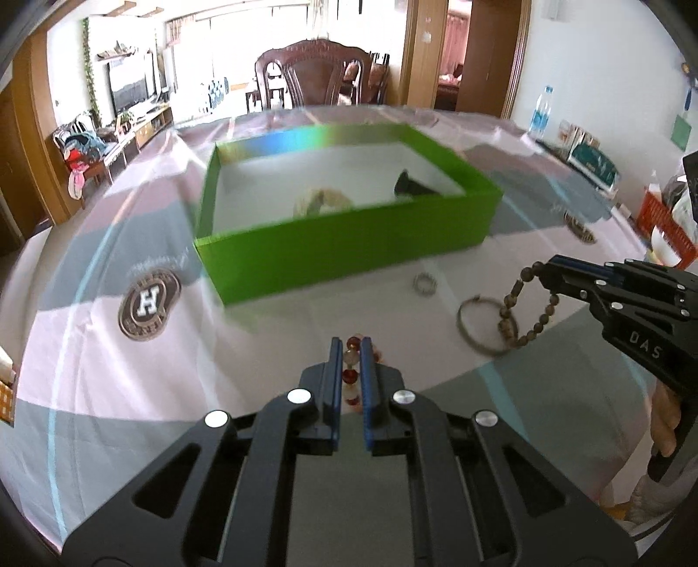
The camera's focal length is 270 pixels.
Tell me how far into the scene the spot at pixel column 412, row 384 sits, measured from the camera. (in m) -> about 0.177 metres
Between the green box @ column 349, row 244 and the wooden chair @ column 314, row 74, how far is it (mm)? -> about 963 millimetres
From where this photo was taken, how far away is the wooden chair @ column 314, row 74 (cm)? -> about 80.6 centimetres
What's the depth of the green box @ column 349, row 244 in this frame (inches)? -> about 8.2 inches
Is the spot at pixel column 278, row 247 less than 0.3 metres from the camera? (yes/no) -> yes
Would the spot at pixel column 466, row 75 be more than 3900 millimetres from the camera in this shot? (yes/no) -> no
